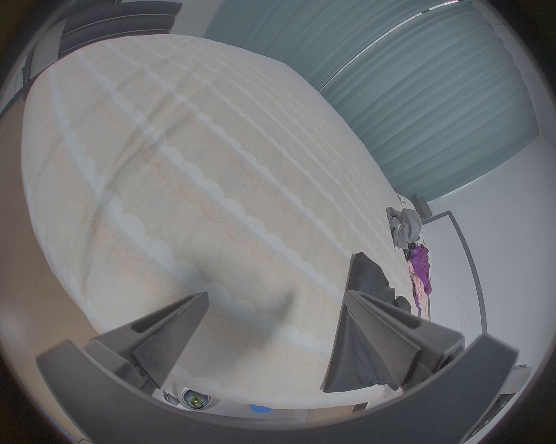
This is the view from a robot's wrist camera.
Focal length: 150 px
Prompt: Estimate depth: the spot at (219, 168).
Response: 0.157 m.

Prompt: The spot at (185, 200) to the spot at (285, 136), how far?
Response: 0.233 m.

Prompt: Camera-to-spot at (325, 133) range?
Response: 0.435 m.

Prompt: Tell me how far into the scene the spot at (185, 200) sits, measured from the camera.
Response: 0.122 m.

Prompt: Checking: how far is the spot at (257, 294) from my camera right now?
Response: 0.130 m.

Prompt: How far off is the spot at (192, 342) from whoever took this picture?
Response: 0.084 m.

Prompt: what's the real distance the spot at (192, 342) to the spot at (219, 168)
Response: 0.167 m.

Prompt: Is the separation between the spot at (252, 98) and the camera under 0.6 m?
Response: Yes.

